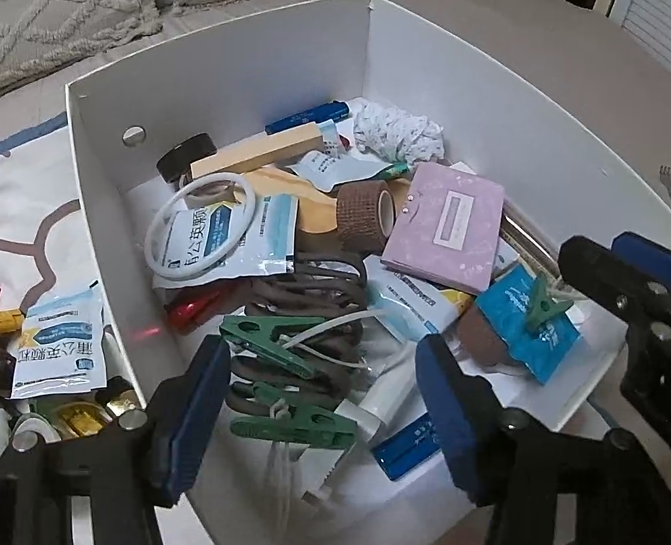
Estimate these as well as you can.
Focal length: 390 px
Q1. Camera-to-spot at (118, 16) range in mm?
A1. 450 millimetres

Q2. Which object has the greater depth, the spot at (625, 308) or the spot at (479, 18)?
A2. the spot at (479, 18)

Q3. Is the spot at (205, 174) in front of the spot at (271, 335), as seen from the camera? True or false?
A3. false

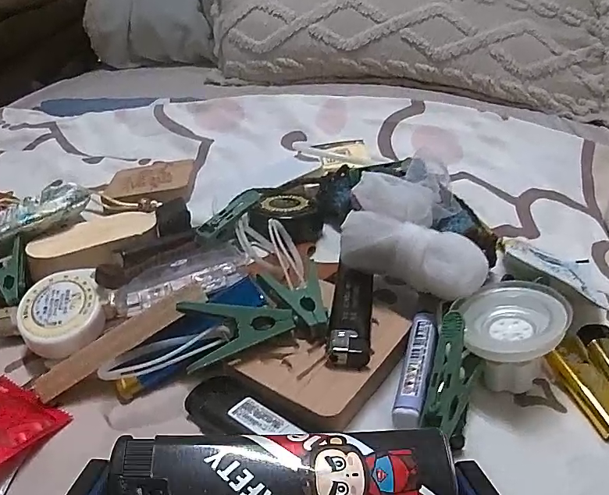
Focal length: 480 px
Q4. Camera-to-spot at (155, 216) range in mm?
A4. 317 millimetres

Q5. Which object has the greater depth, the spot at (74, 219) or the spot at (230, 384)?
A5. the spot at (74, 219)

Q6. Is the spot at (410, 176) in front of the spot at (582, 367), as seen from the camera? True or false?
A6. false

